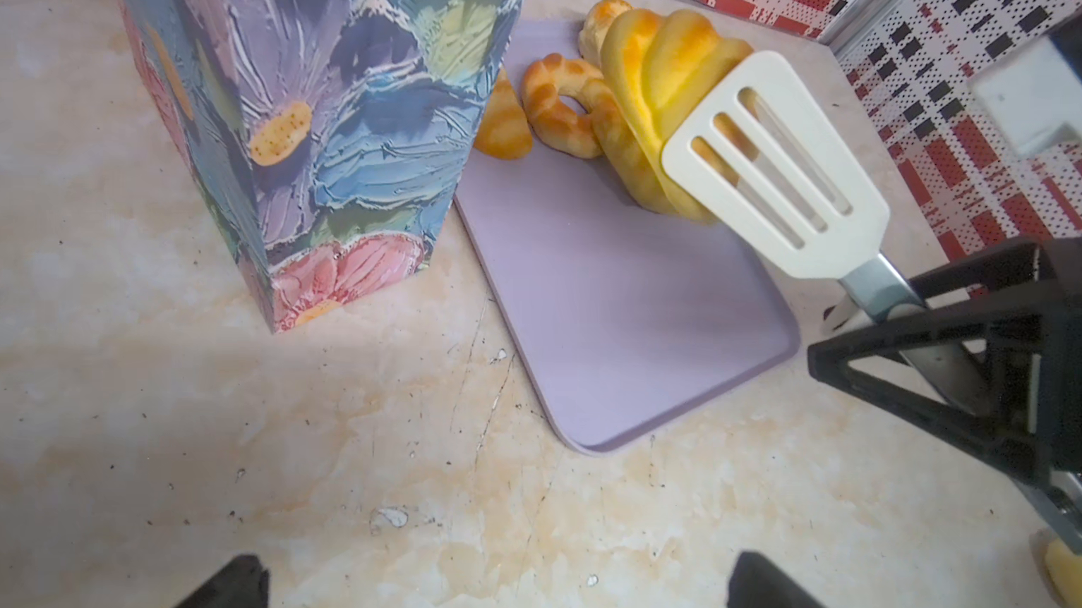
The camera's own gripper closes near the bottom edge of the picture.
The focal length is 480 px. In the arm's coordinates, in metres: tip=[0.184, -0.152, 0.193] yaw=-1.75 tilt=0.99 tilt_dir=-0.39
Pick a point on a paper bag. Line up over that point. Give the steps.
Paper bag: at (337, 113)
Going straight down, the gripper lands at: (386, 588)
Gap right in the picture: about -0.048 m
Gap up in the picture: about 0.139 m
Picture right, in the arm's axes = (cos(yaw), sin(yaw)) = (cos(-1.75), sin(-1.75)) = (-0.178, -0.984)
Picture up, in the arm's axes = (-sin(yaw), cos(yaw)) = (0.984, -0.178)
Move = gap right * picture right + gap up * picture up = -0.048 * (-0.178, -0.984) + 0.139 * (0.984, -0.178) = (0.145, 0.022) m
Target = tip + move = (0.184, -0.152) + (0.145, 0.022) = (0.329, -0.130) m
Length of the move = sqrt(0.145^2 + 0.022^2) = 0.147 m
Lined up before moving (within 0.02 m)? 0.147 >= 0.02, so no
